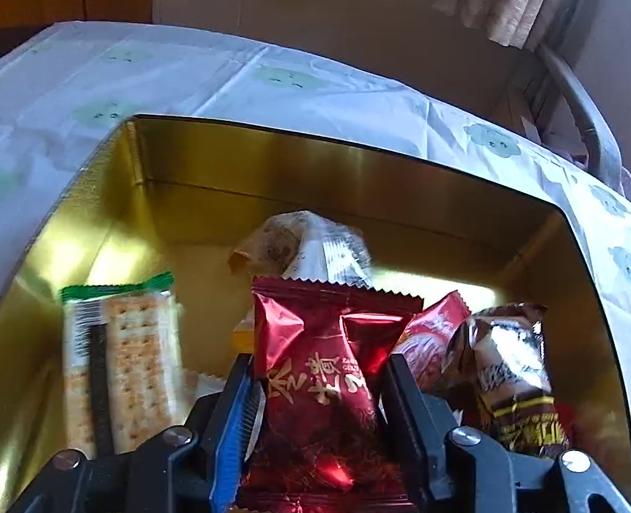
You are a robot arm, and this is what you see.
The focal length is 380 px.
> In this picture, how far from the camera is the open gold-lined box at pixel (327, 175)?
216 millimeters
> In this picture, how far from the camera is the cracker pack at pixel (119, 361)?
136 millimeters
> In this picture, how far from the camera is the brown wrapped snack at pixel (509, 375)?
140 millimeters
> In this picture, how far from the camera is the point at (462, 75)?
1143 millimeters
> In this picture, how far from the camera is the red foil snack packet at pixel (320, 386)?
101 millimeters
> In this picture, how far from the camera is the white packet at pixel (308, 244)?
164 millimeters
